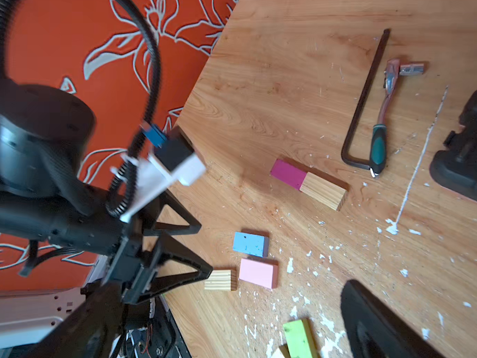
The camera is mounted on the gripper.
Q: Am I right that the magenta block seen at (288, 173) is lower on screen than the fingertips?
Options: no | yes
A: no
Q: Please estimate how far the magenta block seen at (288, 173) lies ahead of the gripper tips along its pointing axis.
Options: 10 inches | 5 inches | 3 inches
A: 10 inches
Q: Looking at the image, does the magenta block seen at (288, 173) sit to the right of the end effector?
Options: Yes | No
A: Yes
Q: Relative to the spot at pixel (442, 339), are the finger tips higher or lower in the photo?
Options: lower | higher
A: higher
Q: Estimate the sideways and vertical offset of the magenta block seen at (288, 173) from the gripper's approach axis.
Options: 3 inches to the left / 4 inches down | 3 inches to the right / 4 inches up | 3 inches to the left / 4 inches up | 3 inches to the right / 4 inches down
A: 3 inches to the right / 4 inches down
